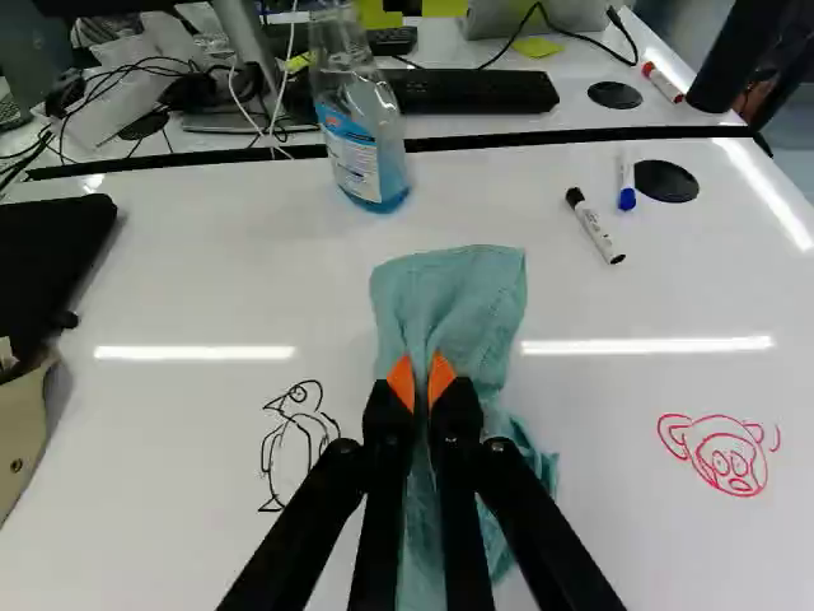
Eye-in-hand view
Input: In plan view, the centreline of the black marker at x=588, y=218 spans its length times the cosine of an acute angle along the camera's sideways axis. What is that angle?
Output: 77°
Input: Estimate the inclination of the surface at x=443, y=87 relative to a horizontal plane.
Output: 5°
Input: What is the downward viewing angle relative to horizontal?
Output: 59°
